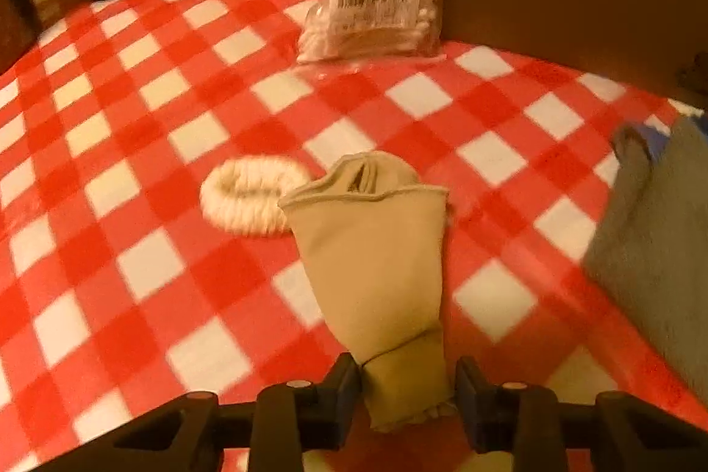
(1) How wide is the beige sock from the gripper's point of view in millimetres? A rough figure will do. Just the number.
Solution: 46
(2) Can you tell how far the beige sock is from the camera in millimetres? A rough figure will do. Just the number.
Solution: 159
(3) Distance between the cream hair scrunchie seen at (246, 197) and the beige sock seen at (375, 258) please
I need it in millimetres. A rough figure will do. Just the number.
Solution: 69
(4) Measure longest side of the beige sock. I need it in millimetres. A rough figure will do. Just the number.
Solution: 103
